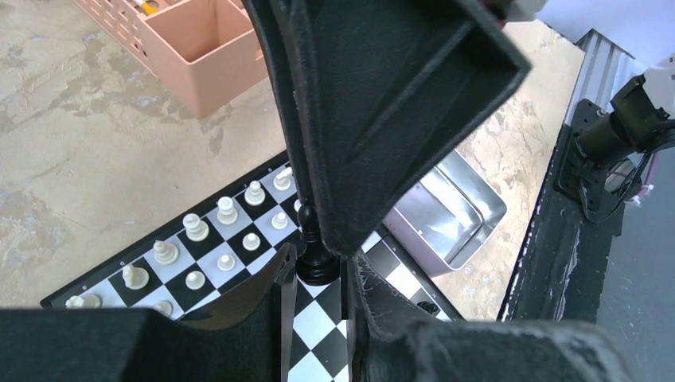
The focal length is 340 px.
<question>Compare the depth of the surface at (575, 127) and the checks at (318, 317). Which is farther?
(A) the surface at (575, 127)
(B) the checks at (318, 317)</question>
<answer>(A) the surface at (575, 127)</answer>
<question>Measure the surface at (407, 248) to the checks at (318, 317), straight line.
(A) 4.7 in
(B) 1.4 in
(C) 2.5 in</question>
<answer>(A) 4.7 in</answer>
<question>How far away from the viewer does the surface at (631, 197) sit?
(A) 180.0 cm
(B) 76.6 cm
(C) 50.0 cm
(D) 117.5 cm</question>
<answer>(C) 50.0 cm</answer>
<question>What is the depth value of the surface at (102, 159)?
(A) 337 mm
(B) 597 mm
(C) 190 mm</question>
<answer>(A) 337 mm</answer>
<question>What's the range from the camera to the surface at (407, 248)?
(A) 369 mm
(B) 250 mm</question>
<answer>(A) 369 mm</answer>
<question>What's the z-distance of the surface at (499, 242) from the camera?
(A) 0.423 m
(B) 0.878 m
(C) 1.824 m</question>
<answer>(A) 0.423 m</answer>
